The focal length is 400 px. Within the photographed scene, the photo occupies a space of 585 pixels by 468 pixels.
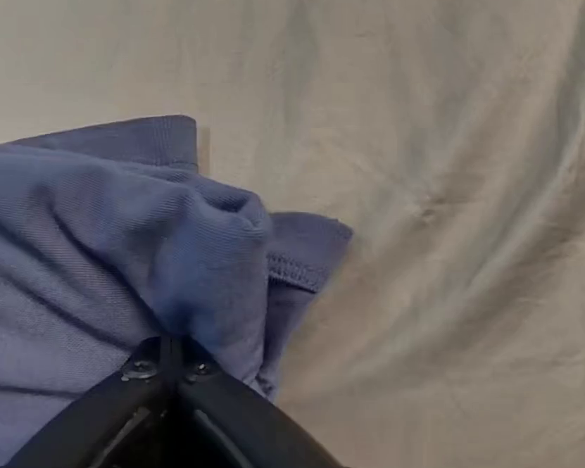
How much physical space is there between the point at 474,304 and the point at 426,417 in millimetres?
29

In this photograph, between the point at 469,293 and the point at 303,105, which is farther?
the point at 303,105

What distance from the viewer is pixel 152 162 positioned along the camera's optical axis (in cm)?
12.0

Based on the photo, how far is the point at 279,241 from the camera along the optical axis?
0.345 ft

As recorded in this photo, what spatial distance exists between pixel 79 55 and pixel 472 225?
0.548ft

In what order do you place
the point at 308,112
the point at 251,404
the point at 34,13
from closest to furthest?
the point at 251,404, the point at 308,112, the point at 34,13

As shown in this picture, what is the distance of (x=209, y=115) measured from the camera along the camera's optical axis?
124 millimetres

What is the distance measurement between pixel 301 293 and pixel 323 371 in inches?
0.80

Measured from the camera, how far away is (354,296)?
10.2cm

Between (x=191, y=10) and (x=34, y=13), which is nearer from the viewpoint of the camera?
(x=191, y=10)

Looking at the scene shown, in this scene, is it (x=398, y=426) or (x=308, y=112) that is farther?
(x=308, y=112)

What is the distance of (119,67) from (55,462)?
141mm

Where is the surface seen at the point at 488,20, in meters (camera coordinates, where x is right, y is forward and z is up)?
(0.074, 0.119, 0.069)

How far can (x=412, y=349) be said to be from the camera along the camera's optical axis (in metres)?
0.096

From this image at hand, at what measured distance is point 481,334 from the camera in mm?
94

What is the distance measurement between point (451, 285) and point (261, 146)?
0.219 ft

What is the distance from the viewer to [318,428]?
0.094 metres

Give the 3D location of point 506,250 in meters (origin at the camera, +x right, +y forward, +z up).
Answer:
(0.057, 0.098, -0.006)

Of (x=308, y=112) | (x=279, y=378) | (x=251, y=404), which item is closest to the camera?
(x=251, y=404)

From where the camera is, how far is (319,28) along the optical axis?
0.129 m

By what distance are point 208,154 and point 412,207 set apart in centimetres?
6.3

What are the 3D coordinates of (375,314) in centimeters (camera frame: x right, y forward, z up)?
(2.1, 10.1, -2.0)

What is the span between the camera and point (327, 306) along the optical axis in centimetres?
10.3
